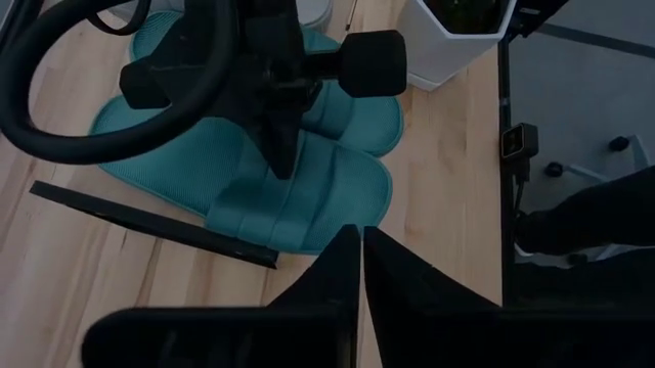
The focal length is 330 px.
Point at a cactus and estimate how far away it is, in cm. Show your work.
Pixel: (469, 16)
Endpoints: (436, 16), (501, 16)
Span in pixels = 501 - 436 = 65 px
Physical span ≈ 8.8 cm
Depth = focal length · physical span / span in pixels = 330 · 8.8 / 65 = 44.7 cm
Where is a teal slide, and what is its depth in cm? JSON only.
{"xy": [206, 172], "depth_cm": 28.1}
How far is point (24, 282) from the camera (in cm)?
39.6
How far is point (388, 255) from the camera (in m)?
0.082
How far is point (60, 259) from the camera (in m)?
0.408
